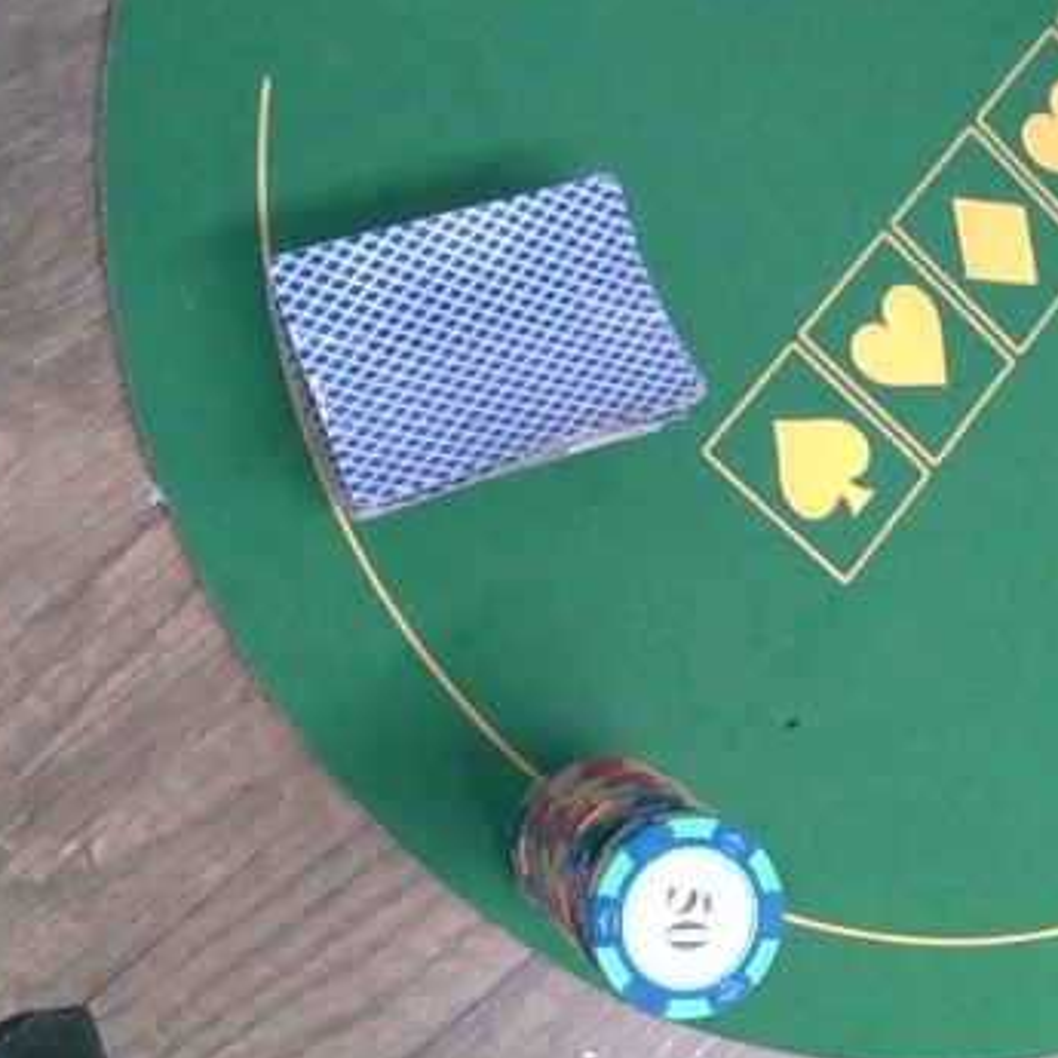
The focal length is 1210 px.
gripper opening for the blue-and-white diamond-backed card: 8.7 cm.
depth to the blue-and-white diamond-backed card: 28.3 cm.
